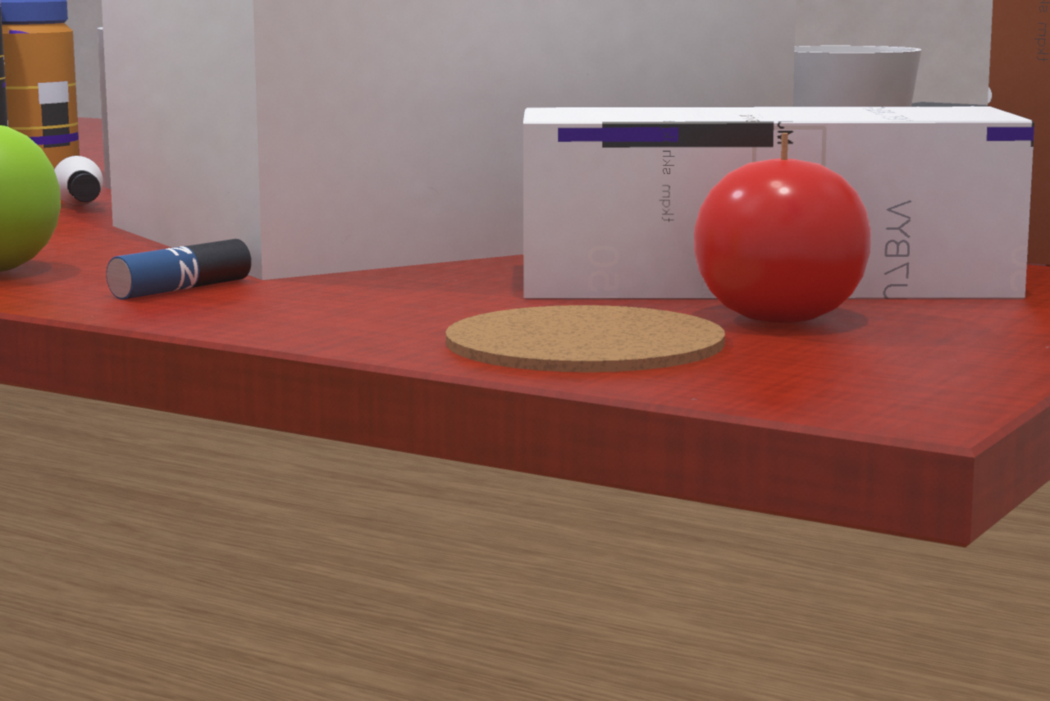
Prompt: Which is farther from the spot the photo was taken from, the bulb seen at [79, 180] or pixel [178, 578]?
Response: Pixel [178, 578]

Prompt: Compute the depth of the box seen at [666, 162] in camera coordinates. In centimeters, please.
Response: 74.9 centimetres

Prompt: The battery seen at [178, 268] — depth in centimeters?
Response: 77.5 centimetres

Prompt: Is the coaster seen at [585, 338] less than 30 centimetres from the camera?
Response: Nope

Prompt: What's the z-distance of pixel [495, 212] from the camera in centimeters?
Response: 86.8 centimetres

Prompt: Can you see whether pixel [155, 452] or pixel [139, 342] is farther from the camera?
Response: Pixel [155, 452]

